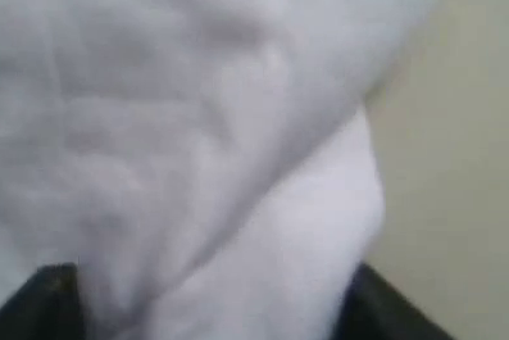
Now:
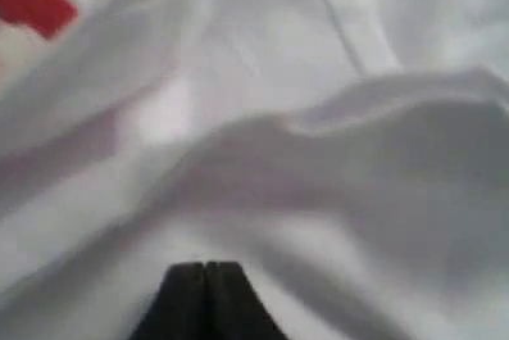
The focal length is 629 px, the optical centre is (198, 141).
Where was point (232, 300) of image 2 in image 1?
on the gripper
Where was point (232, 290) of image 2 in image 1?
on the gripper
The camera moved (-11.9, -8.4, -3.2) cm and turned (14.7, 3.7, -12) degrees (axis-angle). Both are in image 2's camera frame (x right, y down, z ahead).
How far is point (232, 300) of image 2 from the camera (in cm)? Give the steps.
In image 1: it moves with the camera, so can't triangulate
Estimated depth ≈ 9.8 cm
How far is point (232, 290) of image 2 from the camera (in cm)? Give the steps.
In image 1: it moves with the camera, so can't triangulate
Estimated depth ≈ 10.2 cm
